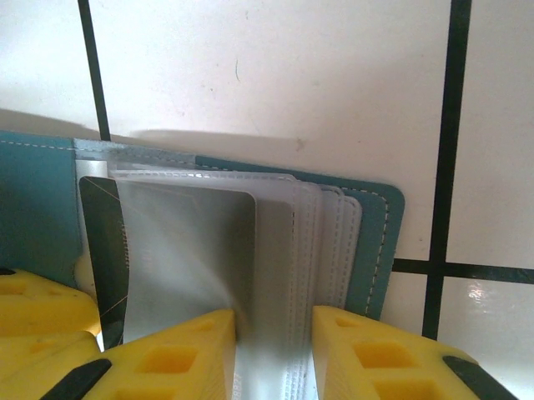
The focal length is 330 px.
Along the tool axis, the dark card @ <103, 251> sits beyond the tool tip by 0.017 meters.
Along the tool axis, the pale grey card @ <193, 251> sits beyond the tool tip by 0.009 meters.
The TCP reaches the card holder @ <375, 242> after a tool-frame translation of 0.026 meters to the right, 0.026 meters up and 0.003 meters forward.
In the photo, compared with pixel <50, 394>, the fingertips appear higher.
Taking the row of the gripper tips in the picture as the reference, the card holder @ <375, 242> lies above it.
